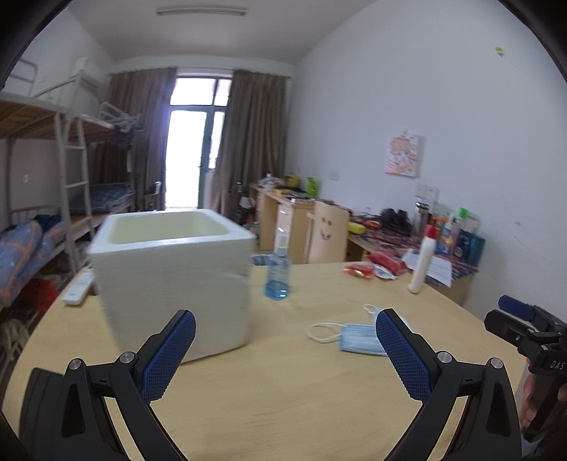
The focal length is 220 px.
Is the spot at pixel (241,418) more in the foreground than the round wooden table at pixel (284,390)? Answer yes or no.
Yes
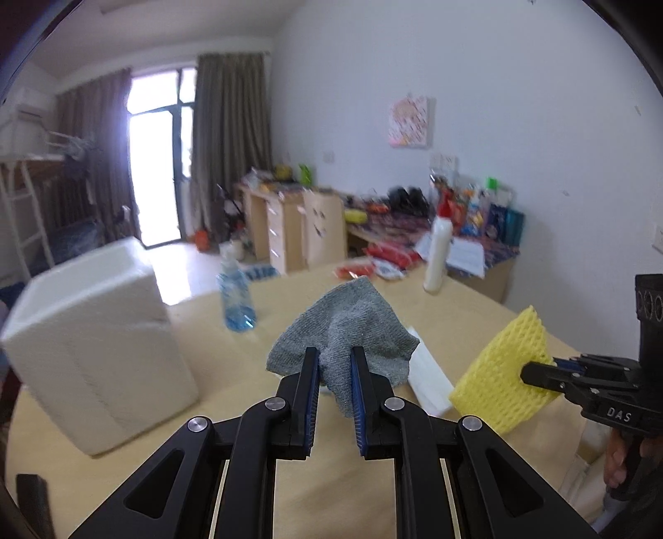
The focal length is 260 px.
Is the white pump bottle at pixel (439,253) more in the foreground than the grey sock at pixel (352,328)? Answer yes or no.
No
